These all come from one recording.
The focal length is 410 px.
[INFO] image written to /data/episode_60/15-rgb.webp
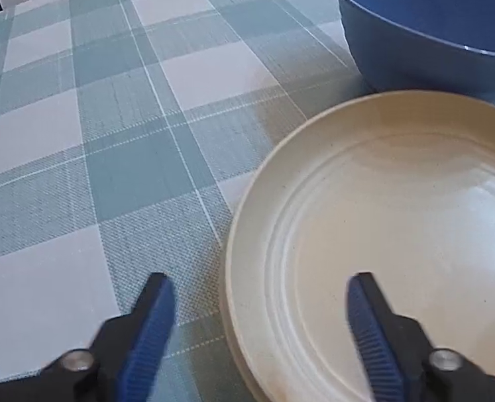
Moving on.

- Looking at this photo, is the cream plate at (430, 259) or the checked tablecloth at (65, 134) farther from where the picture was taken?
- The checked tablecloth.
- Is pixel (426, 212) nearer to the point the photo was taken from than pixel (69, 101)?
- Yes.
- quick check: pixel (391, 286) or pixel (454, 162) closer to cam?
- Pixel (391, 286).
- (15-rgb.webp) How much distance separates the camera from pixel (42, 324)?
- ~7.3 inches.
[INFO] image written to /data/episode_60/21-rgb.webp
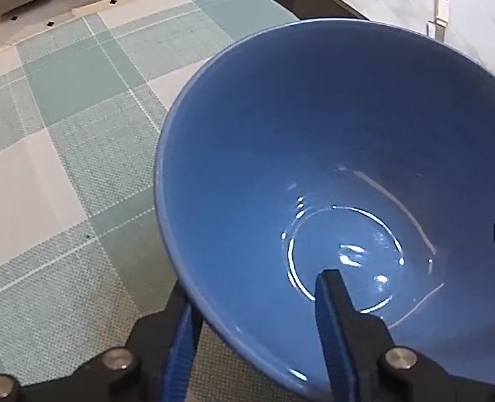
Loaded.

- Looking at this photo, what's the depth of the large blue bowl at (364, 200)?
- ~8.0 inches.
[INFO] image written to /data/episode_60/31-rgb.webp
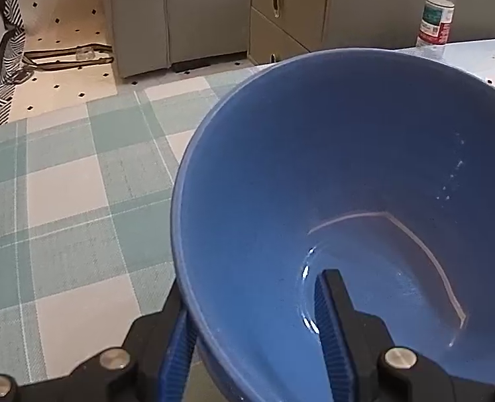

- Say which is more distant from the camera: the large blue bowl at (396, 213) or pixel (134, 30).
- Pixel (134, 30).
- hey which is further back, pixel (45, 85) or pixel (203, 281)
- Pixel (45, 85).
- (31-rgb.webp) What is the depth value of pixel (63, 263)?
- ~11.5 inches.
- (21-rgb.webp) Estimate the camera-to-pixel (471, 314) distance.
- ~6.0 inches.
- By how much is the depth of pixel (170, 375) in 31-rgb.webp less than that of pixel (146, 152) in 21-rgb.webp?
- 6.0 inches.
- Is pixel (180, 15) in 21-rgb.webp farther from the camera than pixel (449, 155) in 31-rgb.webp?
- Yes.
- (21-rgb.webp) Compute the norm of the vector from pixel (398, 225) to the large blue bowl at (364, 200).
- ~0.9 inches.
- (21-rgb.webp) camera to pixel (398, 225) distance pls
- ~7.8 inches.
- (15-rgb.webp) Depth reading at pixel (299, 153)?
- ~8.1 inches.
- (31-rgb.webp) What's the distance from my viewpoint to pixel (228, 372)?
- ~3.6 inches.
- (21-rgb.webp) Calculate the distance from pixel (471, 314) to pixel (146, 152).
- ~7.5 inches.
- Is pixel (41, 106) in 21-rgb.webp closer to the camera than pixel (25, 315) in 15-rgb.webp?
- No.
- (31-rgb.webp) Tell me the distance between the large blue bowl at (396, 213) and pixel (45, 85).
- ~58.8 inches.
